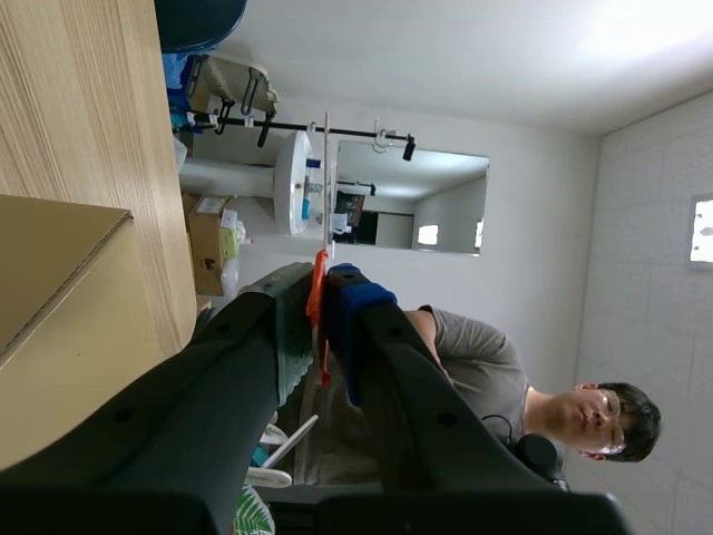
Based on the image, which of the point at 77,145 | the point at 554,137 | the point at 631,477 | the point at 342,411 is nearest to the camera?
the point at 77,145

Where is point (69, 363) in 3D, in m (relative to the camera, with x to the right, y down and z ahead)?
(-0.090, 0.030, 0.132)

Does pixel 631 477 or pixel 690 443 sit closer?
pixel 690 443

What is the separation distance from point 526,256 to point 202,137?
1940 mm

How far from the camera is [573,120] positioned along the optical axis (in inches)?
92.46

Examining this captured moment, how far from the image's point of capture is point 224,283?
223.1 cm

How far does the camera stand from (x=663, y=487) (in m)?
1.911

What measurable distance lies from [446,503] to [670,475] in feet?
7.999

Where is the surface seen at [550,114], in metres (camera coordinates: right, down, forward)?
(0.996, -0.799, 2.290)

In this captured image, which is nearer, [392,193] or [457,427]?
[457,427]

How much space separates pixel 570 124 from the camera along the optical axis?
2.389 m

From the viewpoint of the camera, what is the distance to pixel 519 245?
254.5cm

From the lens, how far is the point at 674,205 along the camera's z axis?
6.438ft

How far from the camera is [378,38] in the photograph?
5.591 ft

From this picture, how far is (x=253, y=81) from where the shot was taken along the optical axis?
1.859 m

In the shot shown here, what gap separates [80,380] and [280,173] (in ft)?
6.852

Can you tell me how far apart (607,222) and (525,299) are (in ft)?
2.035

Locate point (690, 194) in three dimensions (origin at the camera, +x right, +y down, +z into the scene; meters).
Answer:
(1.436, -0.310, 1.886)

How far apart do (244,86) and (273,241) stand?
0.788 metres

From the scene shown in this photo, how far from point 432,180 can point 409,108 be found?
1.541ft

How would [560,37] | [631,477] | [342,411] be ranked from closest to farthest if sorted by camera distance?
[342,411], [560,37], [631,477]

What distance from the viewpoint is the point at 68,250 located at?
14.1 cm
